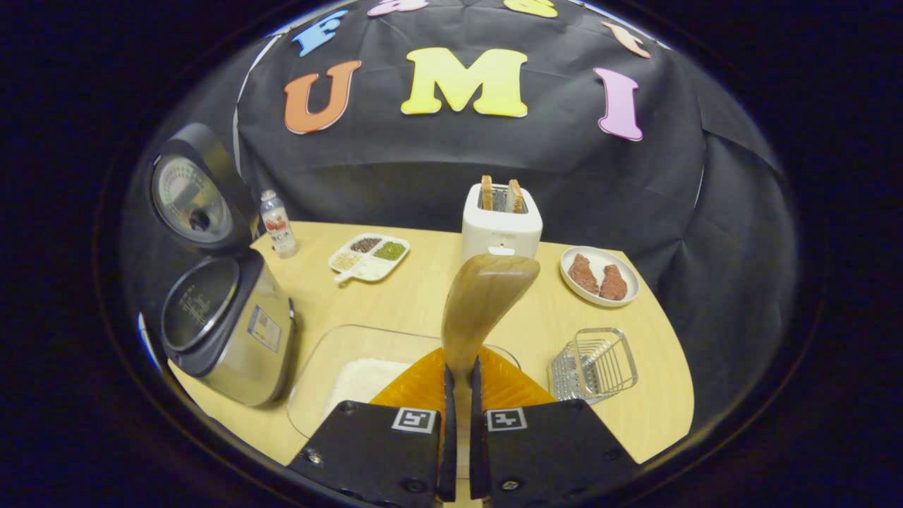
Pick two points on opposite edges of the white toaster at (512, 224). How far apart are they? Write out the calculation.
Physical size: about 12.3 cm
Endpoints: (462, 224), (542, 224)
Apparent size = 542 - 462 = 80 px
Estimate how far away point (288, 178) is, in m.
0.619
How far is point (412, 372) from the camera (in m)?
0.108
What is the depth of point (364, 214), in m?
0.709
